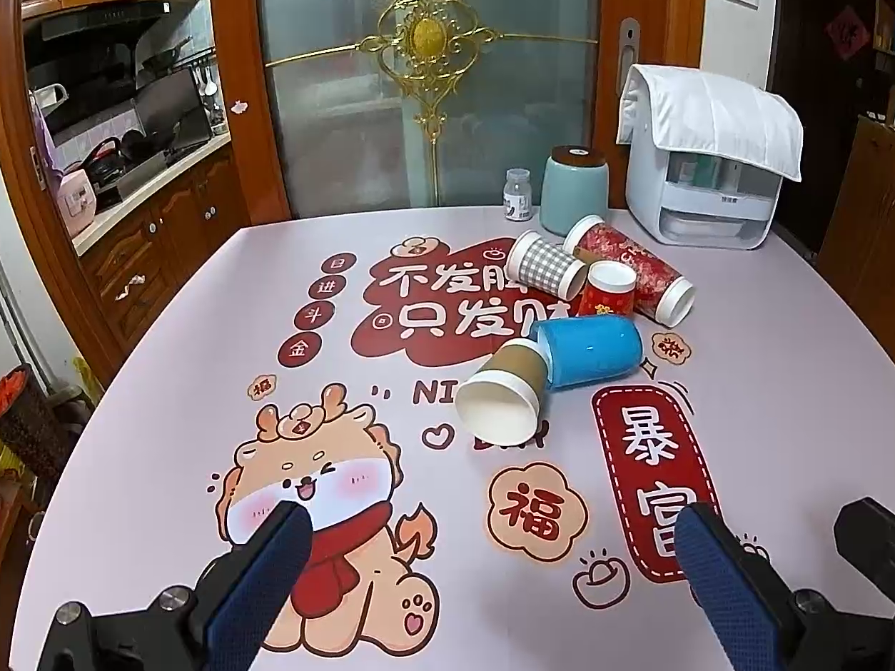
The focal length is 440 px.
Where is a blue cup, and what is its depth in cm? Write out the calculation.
Pixel: (592, 347)
Edges: (582, 317), (594, 381)
Span in pixels = √((594 − 582)² + (381 − 317)²) = 65 px
Real span ≈ 6.4 cm
Distance = focal length × real span / span in pixels = 440 × 6.4 / 65 = 43.3 cm
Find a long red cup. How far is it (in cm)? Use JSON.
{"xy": [664, 293], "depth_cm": 48.4}
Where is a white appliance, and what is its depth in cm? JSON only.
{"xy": [715, 145], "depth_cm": 52.3}
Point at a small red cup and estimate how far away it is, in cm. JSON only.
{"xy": [608, 293], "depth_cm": 45.6}
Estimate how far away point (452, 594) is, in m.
0.299
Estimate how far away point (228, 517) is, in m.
0.335
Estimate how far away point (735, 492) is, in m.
0.353
